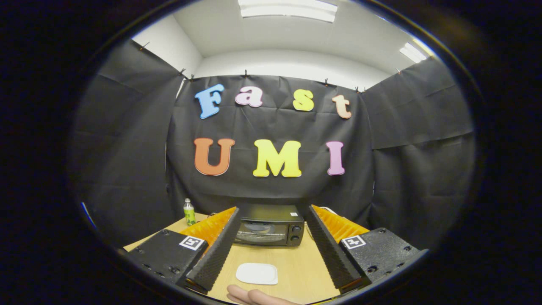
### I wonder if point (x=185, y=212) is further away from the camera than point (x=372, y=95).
No

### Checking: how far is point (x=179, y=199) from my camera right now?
84.0cm

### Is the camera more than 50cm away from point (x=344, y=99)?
Yes

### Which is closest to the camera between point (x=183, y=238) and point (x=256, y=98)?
Point (x=183, y=238)

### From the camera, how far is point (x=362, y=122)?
109.9cm

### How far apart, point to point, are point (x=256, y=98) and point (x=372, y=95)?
116.7cm

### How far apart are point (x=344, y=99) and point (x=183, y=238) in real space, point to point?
151.9cm

